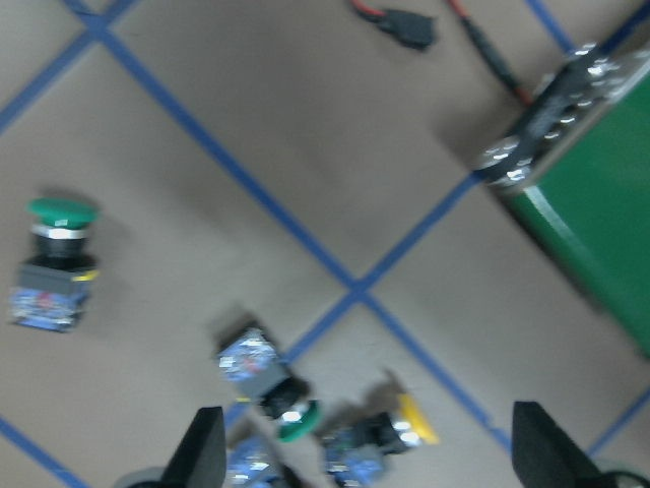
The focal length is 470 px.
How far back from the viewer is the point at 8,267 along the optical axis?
307mm

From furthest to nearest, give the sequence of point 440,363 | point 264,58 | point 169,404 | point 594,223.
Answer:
point 440,363 > point 169,404 > point 264,58 > point 594,223

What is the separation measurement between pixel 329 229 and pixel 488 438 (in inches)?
8.35

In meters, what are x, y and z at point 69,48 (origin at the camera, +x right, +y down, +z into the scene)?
(-0.162, -0.124, 0.294)

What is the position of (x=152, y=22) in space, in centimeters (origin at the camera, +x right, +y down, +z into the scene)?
(-11.2, -14.2, 30.0)

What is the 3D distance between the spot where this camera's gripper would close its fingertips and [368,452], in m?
0.181

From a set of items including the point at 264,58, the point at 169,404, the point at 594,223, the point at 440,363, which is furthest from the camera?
the point at 440,363

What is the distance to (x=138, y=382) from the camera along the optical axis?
1.079 feet

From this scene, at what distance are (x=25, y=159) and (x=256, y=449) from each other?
24.2 centimetres

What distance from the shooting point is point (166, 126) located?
1.016ft

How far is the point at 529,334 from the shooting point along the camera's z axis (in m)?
0.368

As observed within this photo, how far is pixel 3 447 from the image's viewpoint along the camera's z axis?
0.320m

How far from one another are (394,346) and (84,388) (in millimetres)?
221

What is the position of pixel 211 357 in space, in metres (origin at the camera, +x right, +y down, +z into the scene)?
(-0.082, 0.079, 0.335)

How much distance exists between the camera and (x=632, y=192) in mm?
287

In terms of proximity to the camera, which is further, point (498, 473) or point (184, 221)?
point (498, 473)

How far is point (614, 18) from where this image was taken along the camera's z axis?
34.7 cm

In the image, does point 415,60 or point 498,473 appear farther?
point 498,473

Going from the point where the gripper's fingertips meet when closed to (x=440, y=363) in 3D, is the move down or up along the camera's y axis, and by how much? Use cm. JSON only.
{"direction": "down", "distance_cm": 3.3}

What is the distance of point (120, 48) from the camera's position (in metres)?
0.299

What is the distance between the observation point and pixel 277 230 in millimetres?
330

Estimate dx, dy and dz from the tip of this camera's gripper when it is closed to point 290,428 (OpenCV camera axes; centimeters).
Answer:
(-3.7, 6.5, 15.6)

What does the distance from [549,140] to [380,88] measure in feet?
0.381

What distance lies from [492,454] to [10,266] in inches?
14.93

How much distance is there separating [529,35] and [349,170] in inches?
6.42

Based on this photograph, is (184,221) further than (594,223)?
Yes

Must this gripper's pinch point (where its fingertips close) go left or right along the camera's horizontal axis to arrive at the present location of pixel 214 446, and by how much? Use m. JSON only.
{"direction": "left", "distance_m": 0.045}
